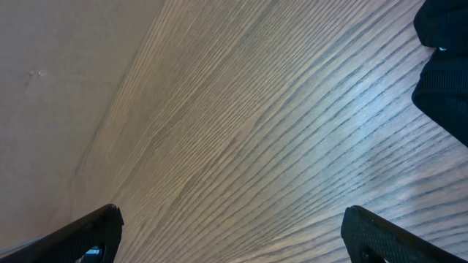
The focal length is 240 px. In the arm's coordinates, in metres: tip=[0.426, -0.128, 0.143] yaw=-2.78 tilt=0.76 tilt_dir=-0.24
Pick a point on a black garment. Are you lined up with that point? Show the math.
Black garment: at (441, 20)
Where the gripper would land if lowered vertically: (335, 165)
Gap right in the image ≈ 0.069 m
Gap up in the image ≈ 0.107 m
Image right, in the arm's axes = (cos(yaw), sin(yaw)) = (cos(-2.78), sin(-2.78)) = (-0.935, -0.354)
Image up, in the arm's axes = (-sin(yaw), cos(yaw)) = (0.354, -0.935)
Move = gap right * image right + gap up * image up = 0.069 * (-0.935, -0.354) + 0.107 * (0.354, -0.935) = (-0.027, -0.124) m
Goal = tip + move = (0.426, -0.128) + (-0.027, -0.124) = (0.399, -0.252) m
Length of the move = sqrt((-0.027)^2 + (-0.124)^2) = 0.127 m
Lined up (within 0.02 m)? 0.127 >= 0.02, so no
